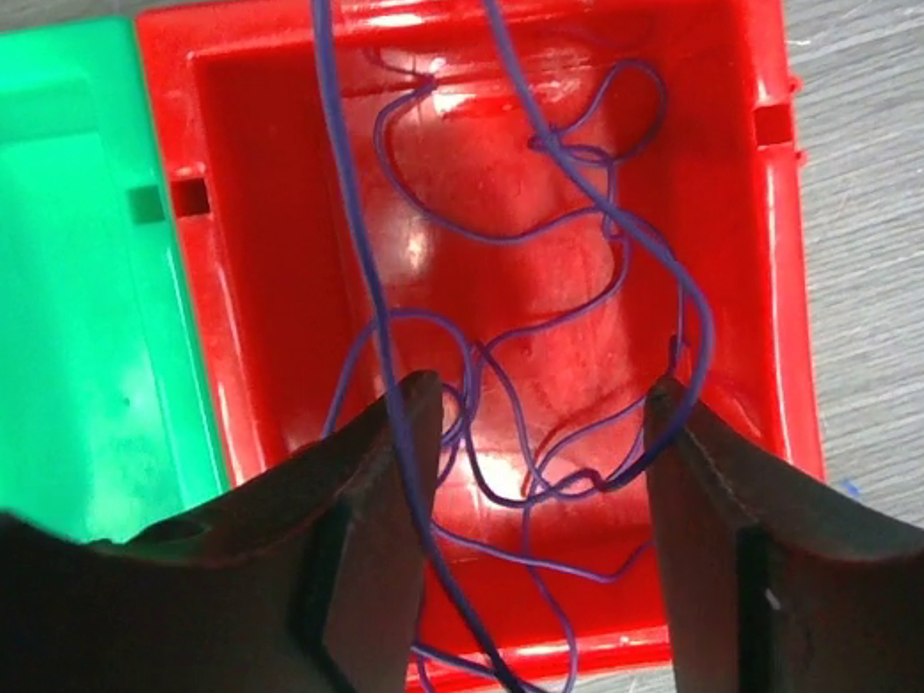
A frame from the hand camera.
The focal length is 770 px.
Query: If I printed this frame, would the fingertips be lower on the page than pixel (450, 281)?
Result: yes
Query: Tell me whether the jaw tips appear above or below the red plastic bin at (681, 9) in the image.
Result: below
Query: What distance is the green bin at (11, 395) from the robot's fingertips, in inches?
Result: 7.0
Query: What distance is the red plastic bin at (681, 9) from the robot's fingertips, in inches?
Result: 3.1
